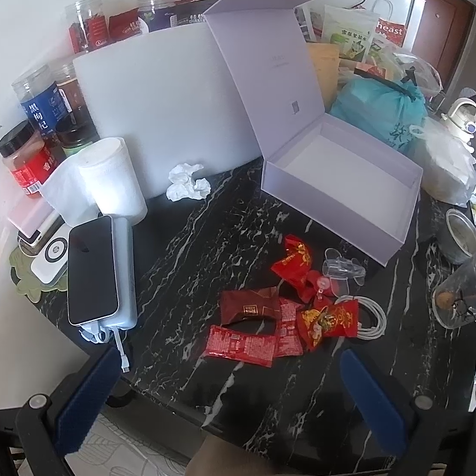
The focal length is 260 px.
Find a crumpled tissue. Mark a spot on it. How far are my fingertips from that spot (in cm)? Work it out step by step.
Where the fingertips would meet: at (236, 338), depth ≈ 13.1 cm
Crumpled tissue: at (188, 181), depth ≈ 37.7 cm
Forward = object depth − fingertip depth = 37.7 − 13.1 = 24.6 cm
Right of the fingertips ≈ -7.3 cm
Down from the fingertips ≈ -16.8 cm
Straight-line distance = √(forward² + right² + down²) = √(24.6² + (-7.3)² + (-16.8)²) = 30.7 cm
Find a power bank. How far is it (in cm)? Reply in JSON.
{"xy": [99, 273], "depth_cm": 28.8}
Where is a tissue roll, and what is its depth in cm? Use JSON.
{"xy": [113, 174], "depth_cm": 27.5}
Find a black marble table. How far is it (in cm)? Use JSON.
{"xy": [224, 248], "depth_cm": 36.4}
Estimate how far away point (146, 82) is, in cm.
23.9
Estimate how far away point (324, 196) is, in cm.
34.1
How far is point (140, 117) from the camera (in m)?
0.274
